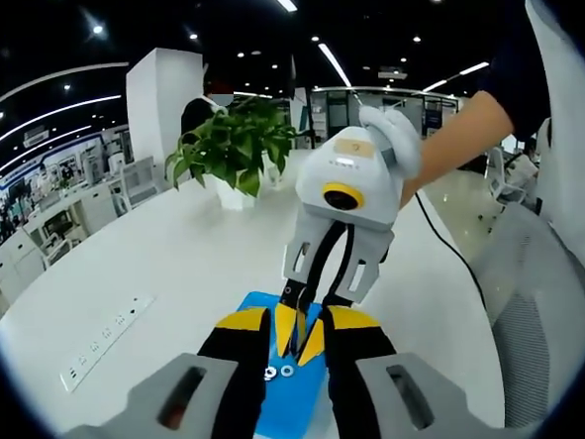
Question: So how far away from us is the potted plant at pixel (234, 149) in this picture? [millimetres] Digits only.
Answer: 494

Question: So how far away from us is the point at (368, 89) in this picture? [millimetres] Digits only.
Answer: 4795

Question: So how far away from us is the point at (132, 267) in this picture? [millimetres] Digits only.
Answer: 390

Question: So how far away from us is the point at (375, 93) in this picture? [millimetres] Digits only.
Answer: 4797

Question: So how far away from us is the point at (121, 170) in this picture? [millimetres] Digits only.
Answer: 1645

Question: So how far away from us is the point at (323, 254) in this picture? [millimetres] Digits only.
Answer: 174

